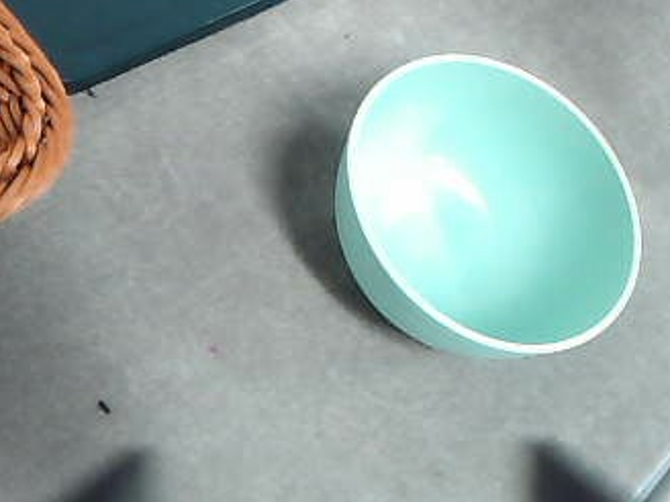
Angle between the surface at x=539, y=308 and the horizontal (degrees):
58
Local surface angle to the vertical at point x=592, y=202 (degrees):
18
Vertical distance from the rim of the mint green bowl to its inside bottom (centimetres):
5.4
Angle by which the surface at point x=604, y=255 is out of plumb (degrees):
20
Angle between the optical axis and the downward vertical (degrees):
32
